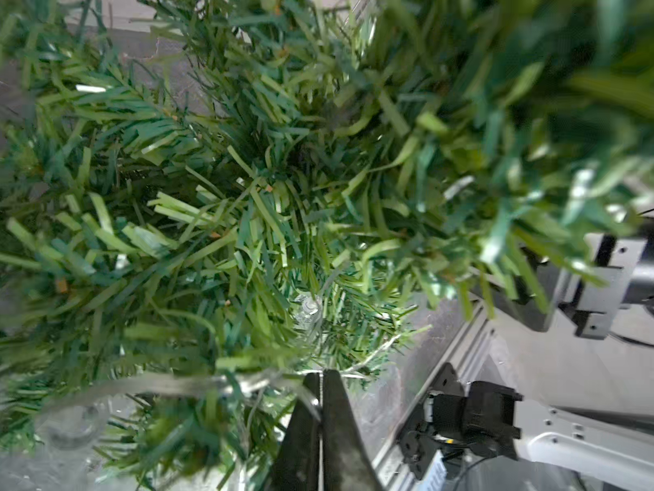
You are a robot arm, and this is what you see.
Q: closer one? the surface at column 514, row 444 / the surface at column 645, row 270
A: surface at column 645, row 270
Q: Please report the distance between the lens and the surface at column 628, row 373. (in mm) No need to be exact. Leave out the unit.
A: 553
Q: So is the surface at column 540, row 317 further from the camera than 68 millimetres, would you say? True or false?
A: True.
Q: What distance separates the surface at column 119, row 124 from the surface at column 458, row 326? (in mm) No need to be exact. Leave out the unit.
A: 703
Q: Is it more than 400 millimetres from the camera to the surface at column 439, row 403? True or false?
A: True.
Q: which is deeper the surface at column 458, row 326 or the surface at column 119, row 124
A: surface at column 458, row 326
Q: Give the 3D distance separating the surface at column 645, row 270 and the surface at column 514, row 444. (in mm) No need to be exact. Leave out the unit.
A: 325
